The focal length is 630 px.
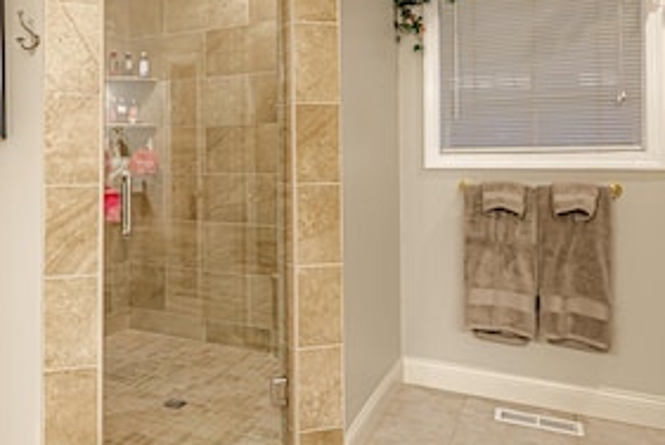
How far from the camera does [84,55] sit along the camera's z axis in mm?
1979

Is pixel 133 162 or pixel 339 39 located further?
pixel 133 162

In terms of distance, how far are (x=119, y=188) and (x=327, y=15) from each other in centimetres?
134

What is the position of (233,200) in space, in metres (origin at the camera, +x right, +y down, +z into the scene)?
(-0.59, -0.14, 3.60)

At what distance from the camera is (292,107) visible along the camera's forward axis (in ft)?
7.79

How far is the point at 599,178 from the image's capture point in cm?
319

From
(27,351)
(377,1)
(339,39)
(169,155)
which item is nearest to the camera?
(27,351)

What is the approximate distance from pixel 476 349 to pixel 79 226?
2178 mm

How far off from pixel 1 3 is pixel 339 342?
1.77 metres

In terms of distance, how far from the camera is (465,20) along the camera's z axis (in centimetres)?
327

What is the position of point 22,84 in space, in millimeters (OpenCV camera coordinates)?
(-1058, -469, 1965)

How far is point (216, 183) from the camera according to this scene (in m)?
3.63

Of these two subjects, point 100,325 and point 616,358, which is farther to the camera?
point 616,358

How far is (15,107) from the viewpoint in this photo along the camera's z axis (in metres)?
1.98

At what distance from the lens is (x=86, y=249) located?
206cm

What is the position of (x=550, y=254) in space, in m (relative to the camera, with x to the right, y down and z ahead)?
(0.96, 0.12, 3.22)

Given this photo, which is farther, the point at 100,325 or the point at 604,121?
the point at 604,121

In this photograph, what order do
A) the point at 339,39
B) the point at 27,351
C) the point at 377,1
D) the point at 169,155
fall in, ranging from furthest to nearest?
the point at 169,155 > the point at 377,1 > the point at 339,39 > the point at 27,351

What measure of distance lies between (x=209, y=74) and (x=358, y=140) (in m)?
1.23

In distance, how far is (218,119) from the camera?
3578mm

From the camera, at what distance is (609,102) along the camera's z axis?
3122mm

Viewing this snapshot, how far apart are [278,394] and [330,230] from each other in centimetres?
66

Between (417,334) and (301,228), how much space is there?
1353mm
